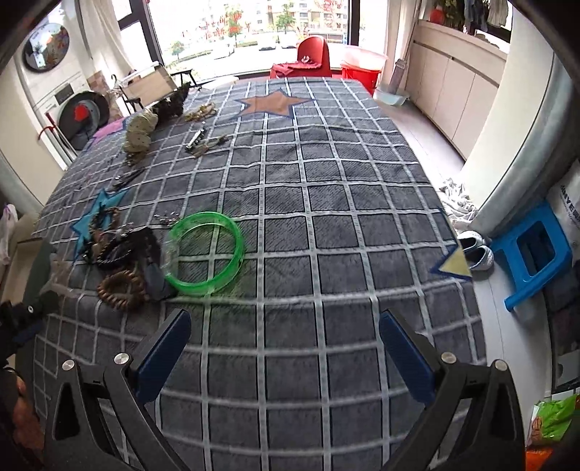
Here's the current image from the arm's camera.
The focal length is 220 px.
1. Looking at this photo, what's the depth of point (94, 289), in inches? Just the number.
6.9
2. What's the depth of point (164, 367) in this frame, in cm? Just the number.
7.3
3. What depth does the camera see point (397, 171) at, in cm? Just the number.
22.9
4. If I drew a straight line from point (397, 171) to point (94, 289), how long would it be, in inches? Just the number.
14.7
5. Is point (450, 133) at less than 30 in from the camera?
no
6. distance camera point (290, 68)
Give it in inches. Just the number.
45.6
